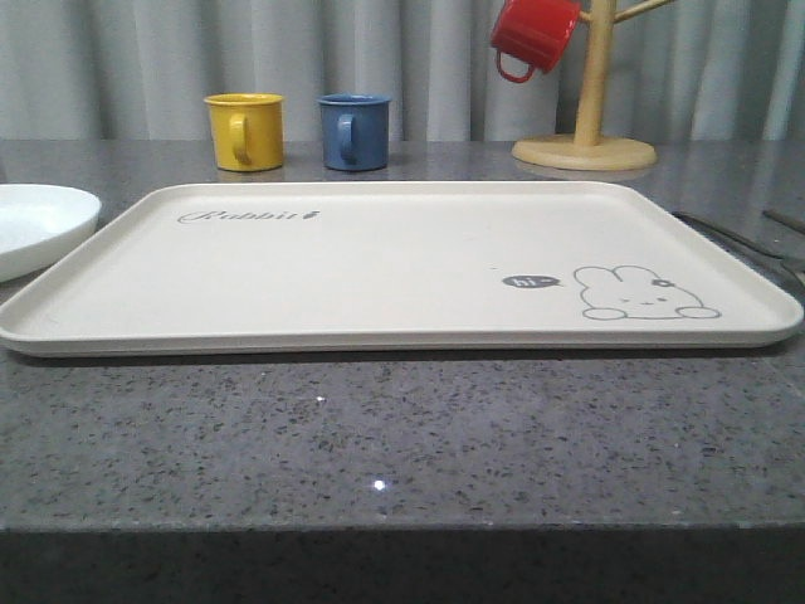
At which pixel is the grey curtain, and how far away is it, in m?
(72, 71), 0.749 m
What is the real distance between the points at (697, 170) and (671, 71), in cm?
14.0
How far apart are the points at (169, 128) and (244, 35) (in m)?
0.156
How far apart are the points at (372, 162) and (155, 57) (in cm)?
32.5
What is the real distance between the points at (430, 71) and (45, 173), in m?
0.502
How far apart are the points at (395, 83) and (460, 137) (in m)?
0.104
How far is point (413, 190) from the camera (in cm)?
50.8
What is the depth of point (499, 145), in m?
0.787
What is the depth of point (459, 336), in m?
0.268
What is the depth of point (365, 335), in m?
0.267
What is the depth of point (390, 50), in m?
0.741
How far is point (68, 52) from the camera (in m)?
0.744
